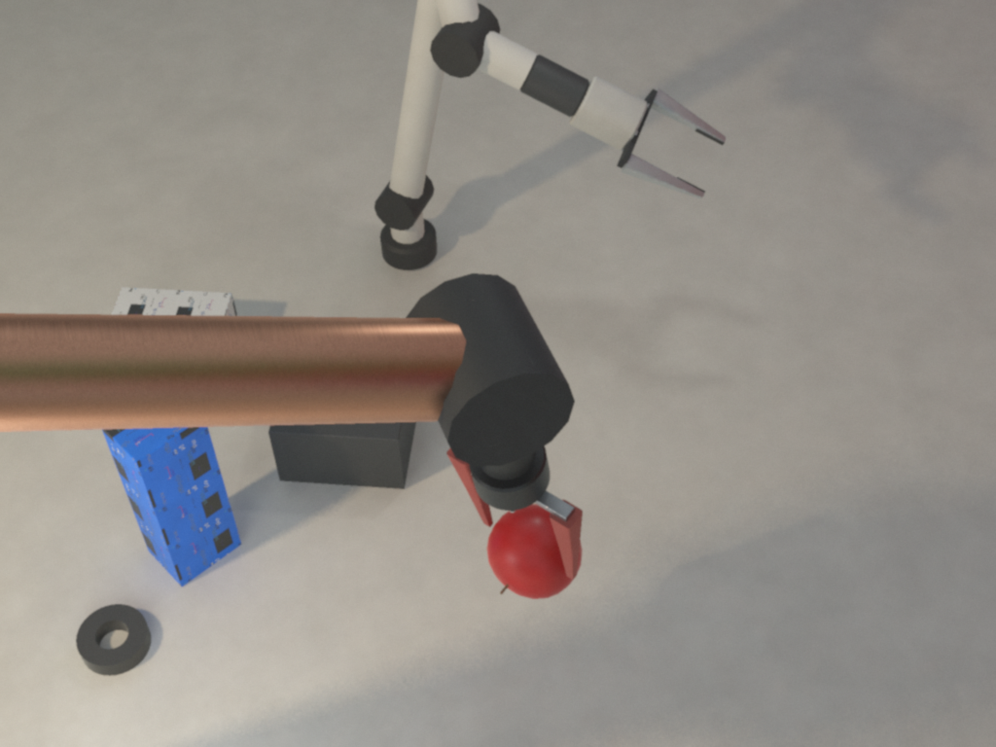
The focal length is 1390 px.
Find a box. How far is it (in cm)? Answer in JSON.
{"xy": [176, 496], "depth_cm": 131.6}
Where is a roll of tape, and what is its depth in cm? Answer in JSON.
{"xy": [121, 654], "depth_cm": 133.5}
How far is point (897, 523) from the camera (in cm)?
143.6
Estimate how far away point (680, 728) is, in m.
1.292
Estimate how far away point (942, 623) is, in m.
1.357
